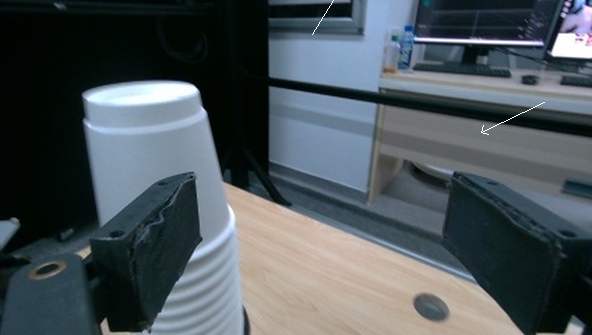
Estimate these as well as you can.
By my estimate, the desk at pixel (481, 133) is 134 centimetres from the camera.
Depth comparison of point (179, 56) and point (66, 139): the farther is point (179, 56).
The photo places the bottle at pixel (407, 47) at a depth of 151 centimetres.
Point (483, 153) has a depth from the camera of 136 centimetres.
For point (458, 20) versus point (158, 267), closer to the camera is point (158, 267).
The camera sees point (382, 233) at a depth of 161 centimetres.
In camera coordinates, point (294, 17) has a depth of 167 centimetres.
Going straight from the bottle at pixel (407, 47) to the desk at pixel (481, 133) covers 54 centimetres.
